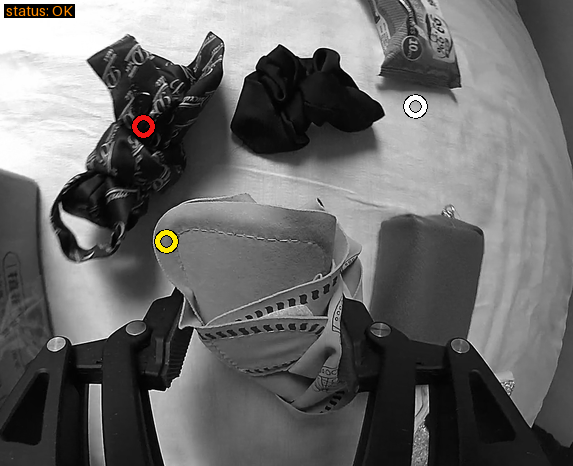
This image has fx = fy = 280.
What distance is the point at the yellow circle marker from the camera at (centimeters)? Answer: 9.3 cm
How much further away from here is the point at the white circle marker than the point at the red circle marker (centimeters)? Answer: 8.2 cm
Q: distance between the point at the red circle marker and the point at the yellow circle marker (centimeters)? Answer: 4.8 cm
